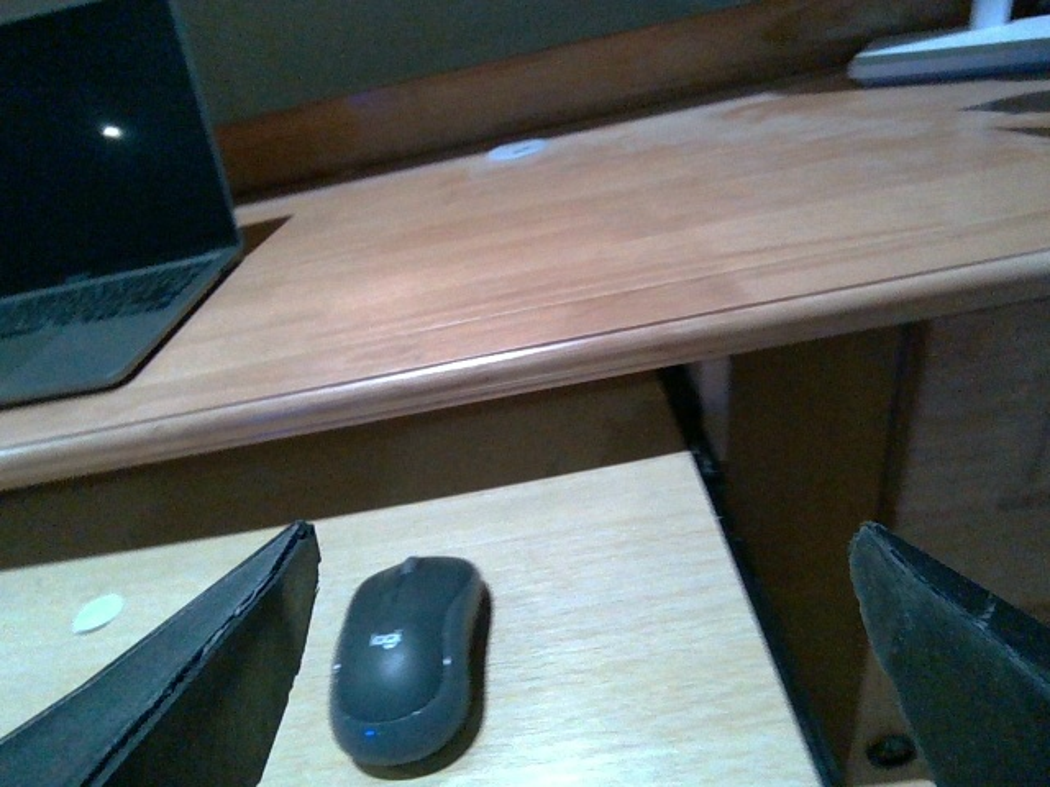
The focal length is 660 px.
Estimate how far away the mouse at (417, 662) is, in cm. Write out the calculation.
Real size ≈ 5.1 cm
Opposite edges: (337, 650), (470, 671)
Size in pixels = sqrt((470 - 337)^2 + (671 - 650)^2) = 135 px
Distance = focal length * real size / size in pixels = 660 * 5.1 / 135 = 24.9 cm
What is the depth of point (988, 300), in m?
0.30
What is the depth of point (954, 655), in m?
0.08
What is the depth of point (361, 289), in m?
0.42
